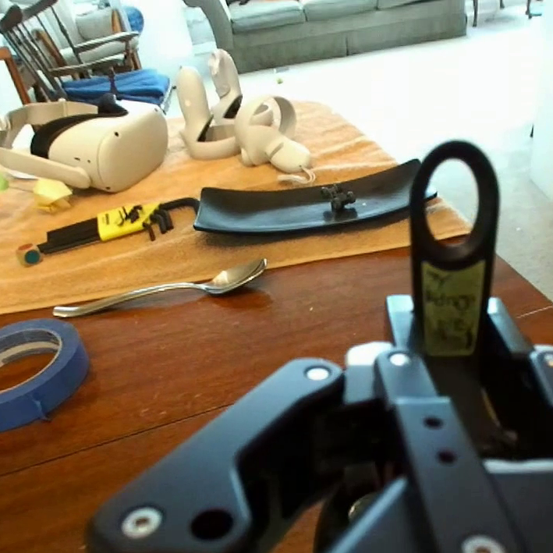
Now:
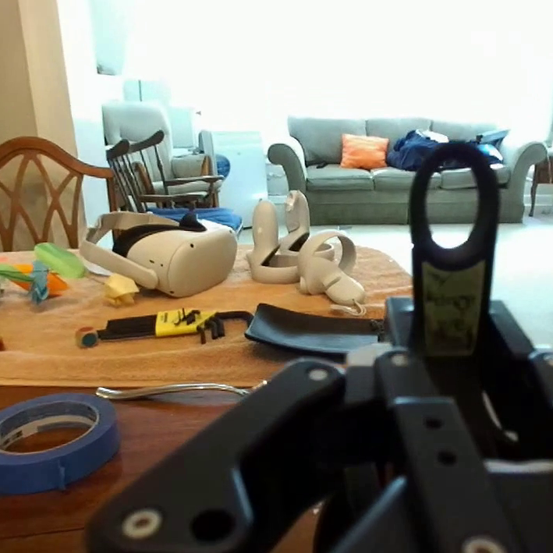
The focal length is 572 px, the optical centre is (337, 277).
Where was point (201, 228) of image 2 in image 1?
[123, 111]
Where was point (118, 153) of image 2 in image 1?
[12, 23]
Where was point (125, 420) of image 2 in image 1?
[89, 336]
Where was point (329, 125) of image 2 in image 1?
out of view
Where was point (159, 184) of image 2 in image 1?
[68, 51]
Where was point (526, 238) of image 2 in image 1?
[471, 50]
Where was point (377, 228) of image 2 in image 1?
[316, 63]
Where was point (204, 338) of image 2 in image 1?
[153, 233]
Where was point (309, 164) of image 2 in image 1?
[230, 1]
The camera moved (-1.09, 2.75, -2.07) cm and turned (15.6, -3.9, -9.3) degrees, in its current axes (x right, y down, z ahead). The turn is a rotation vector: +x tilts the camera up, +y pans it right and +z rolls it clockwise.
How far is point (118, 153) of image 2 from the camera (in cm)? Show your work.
Same point in image 1: (12, 23)
Lens distortion: small
Corrected for the turn = (12, 23) rotated by (-15.6, 3.9, 9.3) degrees = (114, 158)
Parallax in y = 158 - 153 = 5 px, too small to triangulate
Depth ~ 270.3 cm
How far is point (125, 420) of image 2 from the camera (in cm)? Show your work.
Same point in image 1: (89, 336)
Lens distortion: small
Corrected for the turn = (89, 336) rotated by (-15.6, 3.9, 9.3) degrees = (102, 457)
Parallax in y = 457 - 420 = 37 px
Pixels from centre = 457 - 277 = 180 px
Depth = (focal length * move down - pixels from centre * move ahead) / parallax = (572 * 2.75 - 180 * (-2.07)) / 37 = (1573 - (-372.6)) / 37 = 1945.6 / 37 = 52.6 cm
